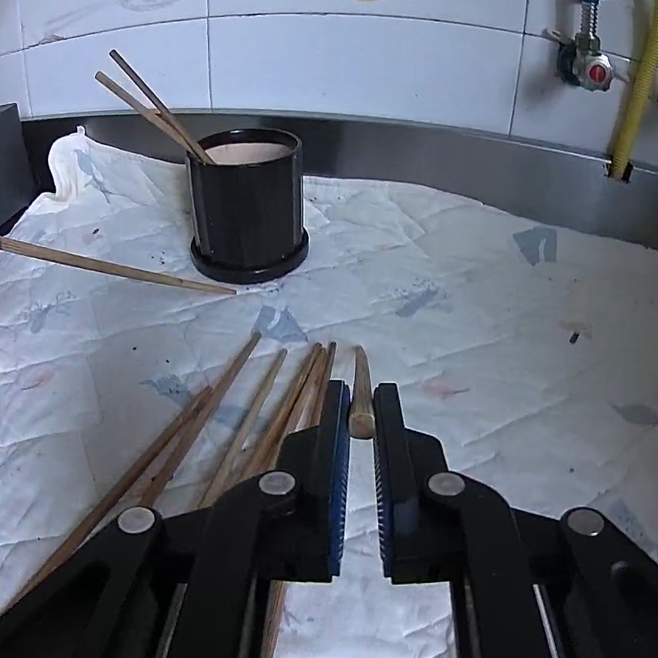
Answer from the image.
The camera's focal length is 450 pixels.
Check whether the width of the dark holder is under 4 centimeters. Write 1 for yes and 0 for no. 0
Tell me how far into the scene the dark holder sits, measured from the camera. roughly 35.5 centimeters
